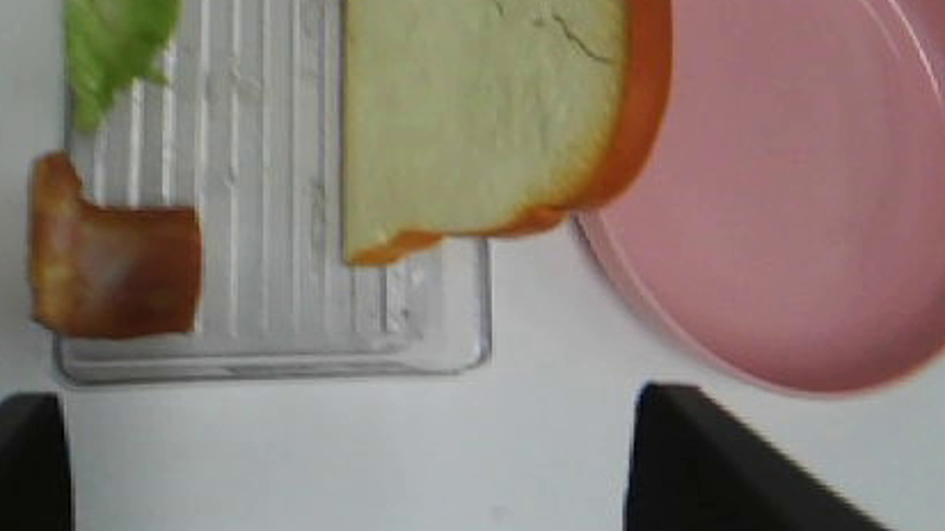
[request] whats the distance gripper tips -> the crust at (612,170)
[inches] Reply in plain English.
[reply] The Euclidean distance from the gripper fingertips to the crust at (612,170) is 7 in.
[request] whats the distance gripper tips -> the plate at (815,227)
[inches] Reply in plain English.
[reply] The Euclidean distance from the gripper fingertips to the plate at (815,227) is 15 in.
